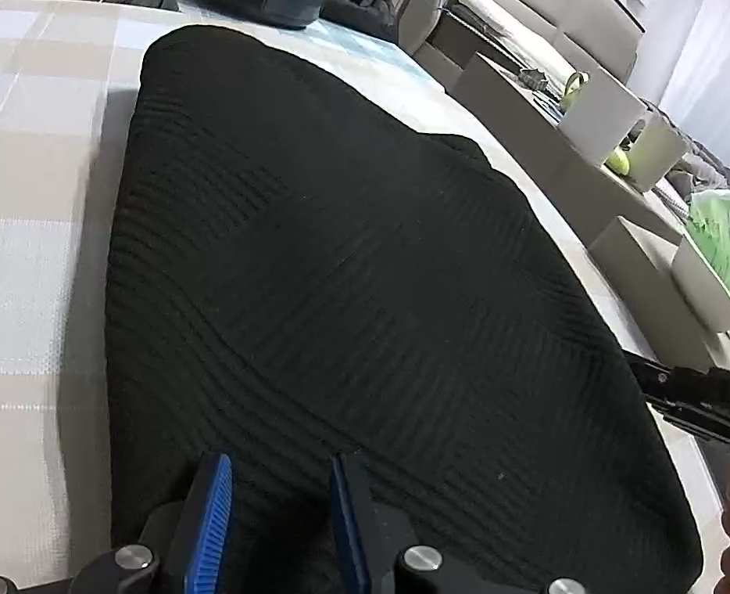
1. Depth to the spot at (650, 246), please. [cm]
52.4
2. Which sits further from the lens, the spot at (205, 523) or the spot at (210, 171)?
spot at (210, 171)
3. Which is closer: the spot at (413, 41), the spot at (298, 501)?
spot at (298, 501)
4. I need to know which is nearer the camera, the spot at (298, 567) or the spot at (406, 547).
spot at (406, 547)
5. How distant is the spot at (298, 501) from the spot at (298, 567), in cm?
2.0
